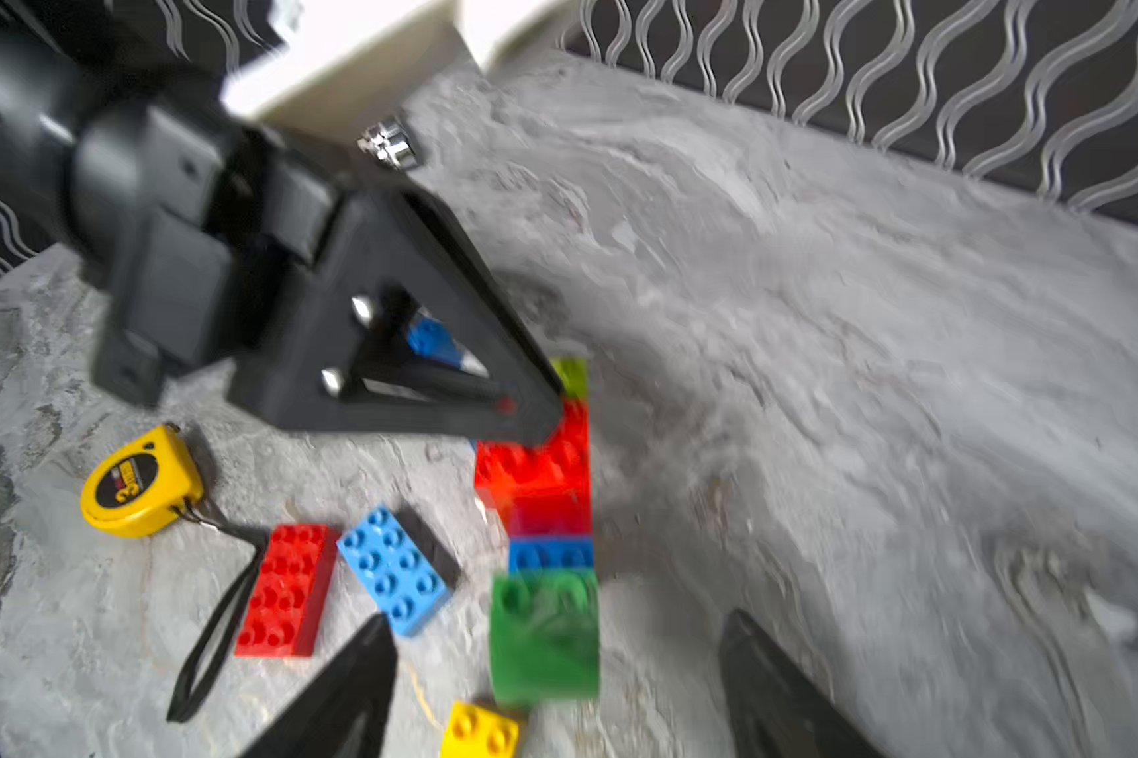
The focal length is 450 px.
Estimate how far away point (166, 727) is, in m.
0.231
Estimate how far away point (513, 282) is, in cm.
36.9
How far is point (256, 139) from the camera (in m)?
0.098
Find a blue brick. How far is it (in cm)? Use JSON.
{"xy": [388, 563], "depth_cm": 24.5}
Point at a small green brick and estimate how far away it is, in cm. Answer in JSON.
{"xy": [543, 624], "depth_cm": 13.0}
